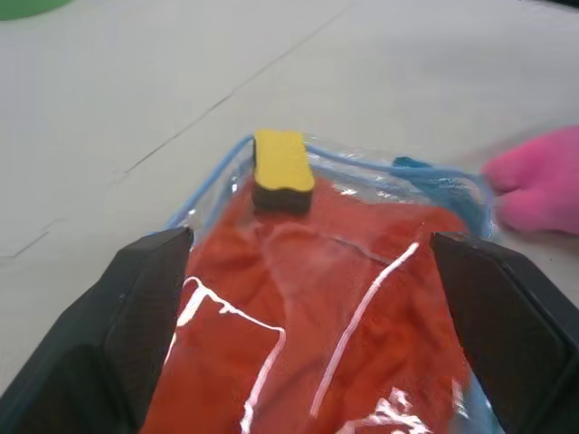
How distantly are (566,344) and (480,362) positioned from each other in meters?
0.021

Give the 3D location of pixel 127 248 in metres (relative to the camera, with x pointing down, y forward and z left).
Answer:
(0.006, 0.077, 0.035)

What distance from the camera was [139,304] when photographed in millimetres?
66

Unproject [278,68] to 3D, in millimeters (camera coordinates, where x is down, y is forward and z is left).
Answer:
(-156, 368, 12)

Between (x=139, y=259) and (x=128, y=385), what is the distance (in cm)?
2.3

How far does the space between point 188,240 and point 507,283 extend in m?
0.077

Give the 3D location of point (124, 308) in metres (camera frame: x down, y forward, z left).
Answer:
(0.016, 0.061, 0.028)

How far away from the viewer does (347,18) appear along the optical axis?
45.3 centimetres

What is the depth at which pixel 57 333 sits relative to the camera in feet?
0.188

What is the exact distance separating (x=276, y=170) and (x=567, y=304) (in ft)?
0.520

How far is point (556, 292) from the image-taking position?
6.4cm

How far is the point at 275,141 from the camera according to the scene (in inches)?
8.92

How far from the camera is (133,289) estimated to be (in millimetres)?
64

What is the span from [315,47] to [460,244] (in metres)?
0.374

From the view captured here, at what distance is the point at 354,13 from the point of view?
0.463 m

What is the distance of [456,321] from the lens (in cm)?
8.3

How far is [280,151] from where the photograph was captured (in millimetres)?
218

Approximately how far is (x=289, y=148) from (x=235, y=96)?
0.139 m
